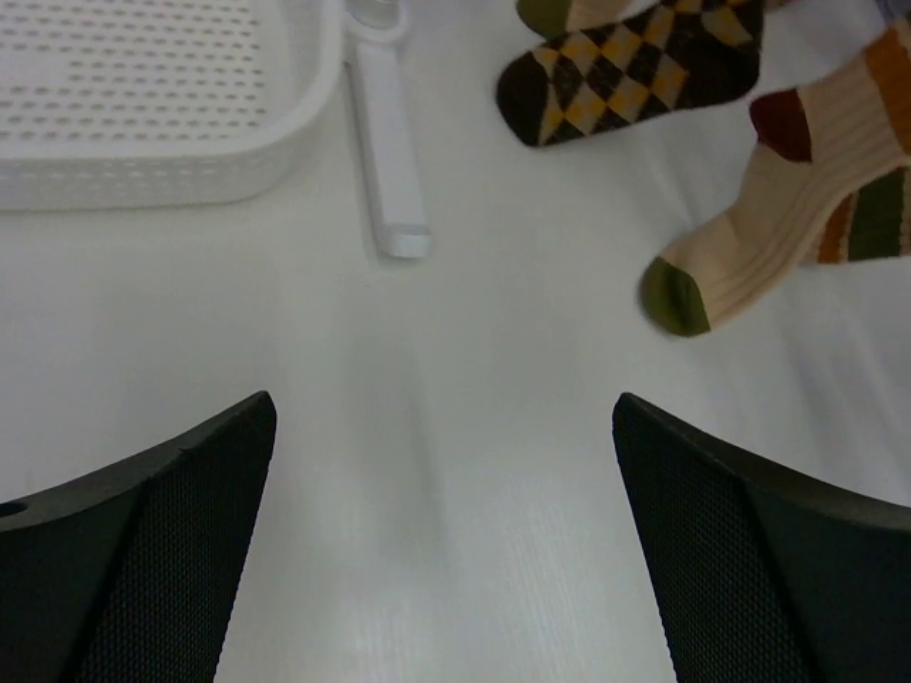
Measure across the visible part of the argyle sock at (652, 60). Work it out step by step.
Real size ≈ 17.2 cm
Edges: (497, 98), (760, 35)
Size in the image = sqrt((760 - 497)^2 + (98 - 35)^2) = 270 px
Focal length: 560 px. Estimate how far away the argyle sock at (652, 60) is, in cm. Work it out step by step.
Depth = focal length * real size / size in the image = 560 * 17.2 / 270 = 35.7 cm
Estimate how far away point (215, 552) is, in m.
0.112
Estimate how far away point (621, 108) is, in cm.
39.1
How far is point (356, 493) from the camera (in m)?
0.308
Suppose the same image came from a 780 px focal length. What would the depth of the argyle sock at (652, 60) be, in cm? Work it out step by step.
Depth = focal length * real size / size in the image = 780 * 17.2 / 270 = 49.7 cm
